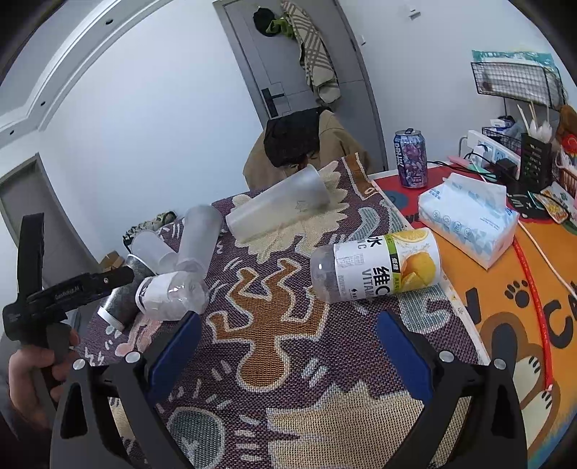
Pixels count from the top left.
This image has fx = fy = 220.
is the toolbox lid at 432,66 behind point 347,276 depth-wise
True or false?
Not in the image.
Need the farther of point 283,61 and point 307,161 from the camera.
Point 283,61.
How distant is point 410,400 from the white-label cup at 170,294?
About 296 mm.
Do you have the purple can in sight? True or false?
True.
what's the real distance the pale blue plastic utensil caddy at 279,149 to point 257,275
Not in frame.
